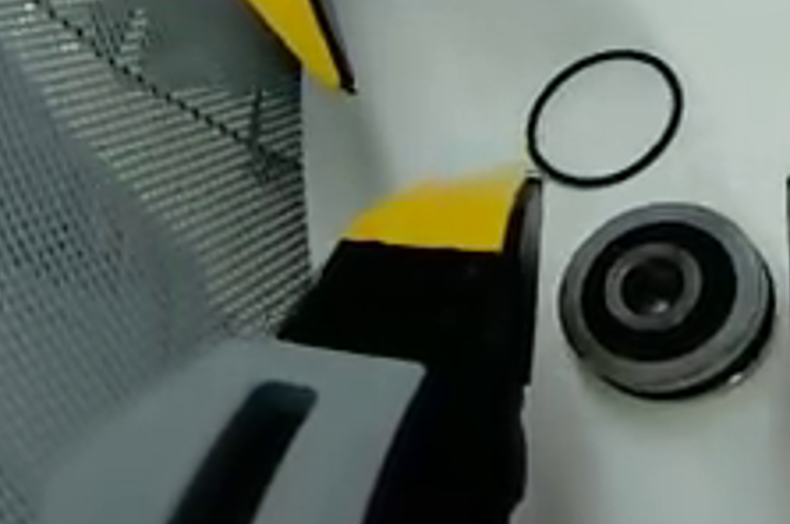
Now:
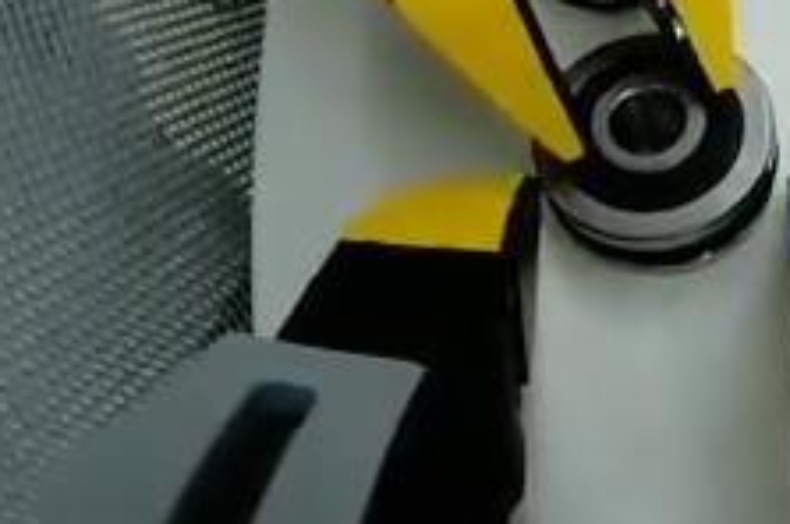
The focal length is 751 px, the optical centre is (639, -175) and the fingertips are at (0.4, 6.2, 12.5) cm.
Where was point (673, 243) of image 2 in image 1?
[688, 381]
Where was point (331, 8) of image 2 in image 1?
[360, 163]
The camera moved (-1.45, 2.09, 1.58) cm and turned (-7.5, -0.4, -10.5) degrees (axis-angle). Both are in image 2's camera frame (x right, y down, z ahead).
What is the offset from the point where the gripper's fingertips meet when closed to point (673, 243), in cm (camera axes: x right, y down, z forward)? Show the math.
Match in image 1: (688, 381)
Lens distortion: too large to triangulate
Estimated depth ≈ 10.8 cm
Right of the camera ≈ 0.6 cm
Down from the camera ≈ 6.8 cm
Offset = (right, down, depth) - fingertips = (0.6, 6.8, 10.8) - (0.4, 6.2, 12.5) = (0.2, 0.6, -1.7) cm
Would closing now pinch that exact spot? yes
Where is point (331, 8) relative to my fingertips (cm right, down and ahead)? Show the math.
Match in image 1: (360, 163)
Lens distortion: too large to triangulate
Estimated depth ≈ 17.4 cm
Right of the camera ≈ -7.8 cm
Down from the camera ≈ 4.6 cm
Offset = (right, down, depth) - fingertips = (-7.8, 4.6, 17.4) - (0.4, 6.2, 12.5) = (-8.2, -1.6, 4.9) cm
Would closing now pinch that exact spot? no
